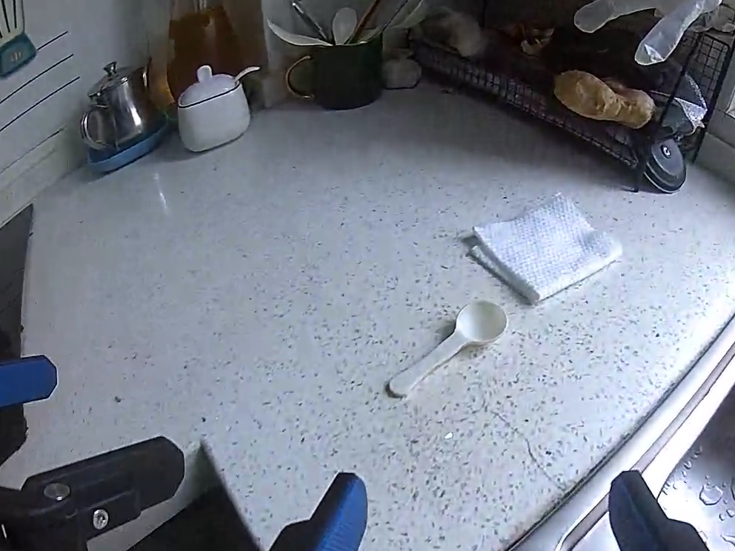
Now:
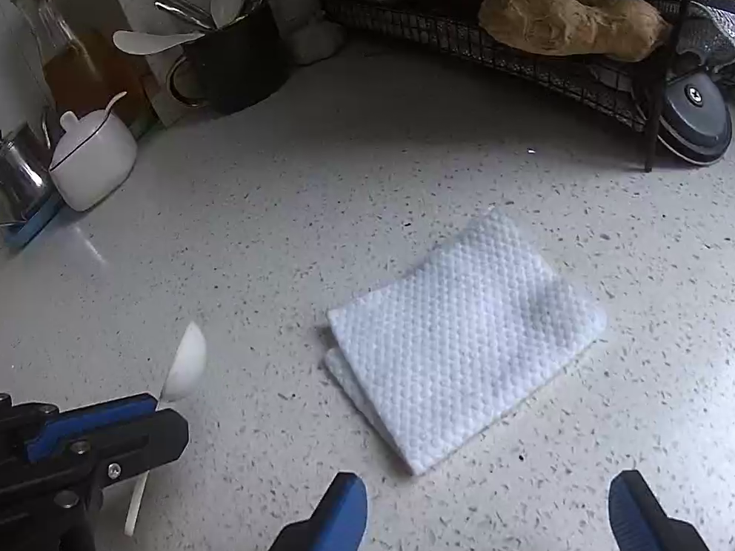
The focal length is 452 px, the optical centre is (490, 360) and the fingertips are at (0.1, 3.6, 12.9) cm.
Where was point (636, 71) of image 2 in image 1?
[635, 134]
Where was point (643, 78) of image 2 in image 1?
[639, 138]
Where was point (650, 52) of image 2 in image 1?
[646, 124]
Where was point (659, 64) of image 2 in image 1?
[649, 131]
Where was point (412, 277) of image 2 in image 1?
[518, 220]
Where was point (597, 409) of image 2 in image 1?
[620, 287]
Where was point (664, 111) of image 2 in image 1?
[649, 158]
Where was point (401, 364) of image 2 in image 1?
[521, 255]
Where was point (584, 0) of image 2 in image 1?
[614, 89]
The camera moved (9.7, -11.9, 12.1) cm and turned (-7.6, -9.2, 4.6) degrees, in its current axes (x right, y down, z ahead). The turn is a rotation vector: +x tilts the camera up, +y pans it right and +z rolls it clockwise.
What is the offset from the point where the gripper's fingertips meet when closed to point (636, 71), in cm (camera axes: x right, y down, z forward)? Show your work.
Match in image 1: (635, 134)
Lens distortion: too large to triangulate
Estimated depth ≈ 19.7 cm
Right of the camera ≈ 7.8 cm
Down from the camera ≈ -15.5 cm
From the fingertips = (right, down, depth) − fingertips = (7.8, -15.5, 19.7) − (0.1, 3.6, 12.9) = (7.7, -19.1, 6.8) cm
Between the fingers? no
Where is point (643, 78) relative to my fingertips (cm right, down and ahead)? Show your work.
Match in image 1: (639, 138)
Lens distortion: too large to triangulate
Estimated depth ≈ 19.7 cm
Right of the camera ≈ 8.2 cm
Down from the camera ≈ -15.1 cm
From the fingertips = (right, down, depth) − fingertips = (8.2, -15.1, 19.7) − (0.1, 3.6, 12.9) = (8.1, -18.7, 6.8) cm
Between the fingers? no
